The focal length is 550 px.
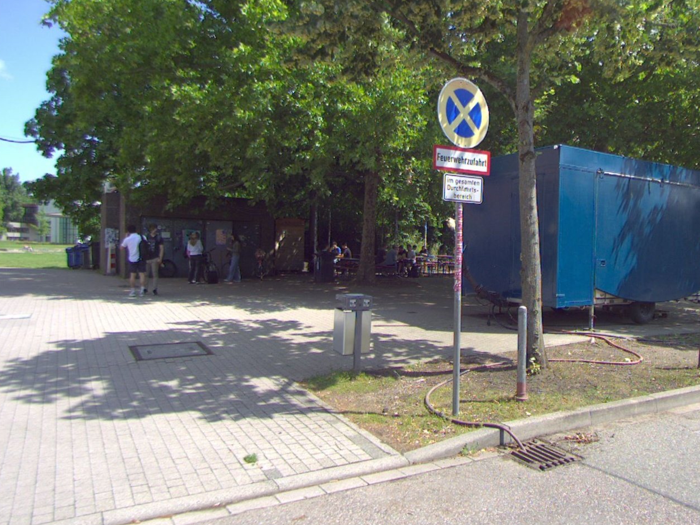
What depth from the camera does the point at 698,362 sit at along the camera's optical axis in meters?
6.49

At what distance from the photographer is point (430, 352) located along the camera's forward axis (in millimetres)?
7087

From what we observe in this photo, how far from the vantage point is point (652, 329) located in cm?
896

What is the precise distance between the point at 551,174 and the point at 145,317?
7.19 metres

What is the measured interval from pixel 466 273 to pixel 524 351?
3450 millimetres

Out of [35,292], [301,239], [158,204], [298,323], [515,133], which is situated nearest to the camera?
[515,133]

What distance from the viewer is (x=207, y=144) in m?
15.0

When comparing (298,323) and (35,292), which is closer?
(298,323)

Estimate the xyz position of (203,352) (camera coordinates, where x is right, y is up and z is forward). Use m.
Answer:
(-1.83, -1.09, 7.04)

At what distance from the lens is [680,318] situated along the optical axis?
34.7ft

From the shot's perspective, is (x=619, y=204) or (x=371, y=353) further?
(x=619, y=204)

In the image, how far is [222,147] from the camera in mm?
13834

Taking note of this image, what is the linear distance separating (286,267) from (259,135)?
502 inches

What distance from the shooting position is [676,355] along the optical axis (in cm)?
695

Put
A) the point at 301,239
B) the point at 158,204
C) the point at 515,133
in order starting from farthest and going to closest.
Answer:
1. the point at 301,239
2. the point at 158,204
3. the point at 515,133

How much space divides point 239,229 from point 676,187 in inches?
661

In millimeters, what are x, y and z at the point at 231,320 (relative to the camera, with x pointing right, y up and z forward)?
(-1985, -934, 9480)

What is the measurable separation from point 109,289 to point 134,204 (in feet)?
24.2

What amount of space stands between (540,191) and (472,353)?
3491 mm

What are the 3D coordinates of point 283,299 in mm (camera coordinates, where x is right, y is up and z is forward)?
(-1415, -773, 12047)

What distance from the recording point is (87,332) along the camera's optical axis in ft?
26.8

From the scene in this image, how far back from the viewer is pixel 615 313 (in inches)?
430

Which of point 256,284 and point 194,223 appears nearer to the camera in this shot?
point 256,284
